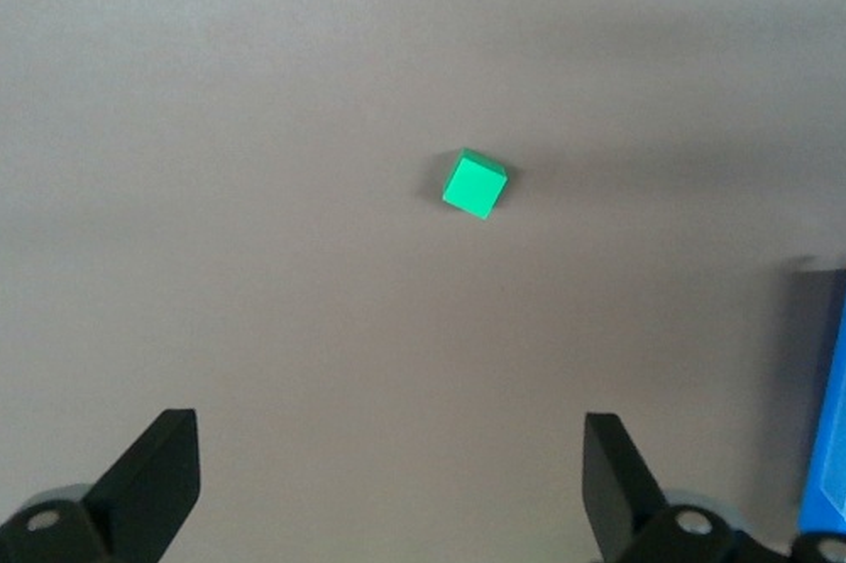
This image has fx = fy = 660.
<question>Should the end effector go left or right so it's aligned with the green cube at x=472, y=185?</question>
<answer>Right</answer>
<question>From the tips of the fingers, how far forward along the approach axis is the green cube at x=472, y=185? Round it.</question>
<answer>Around 12 in</answer>
<question>how much up/down does the arm need to go, in the gripper's frame, to face the green cube at x=472, y=185 straight on
Round it.</question>
<answer>2 in up</answer>
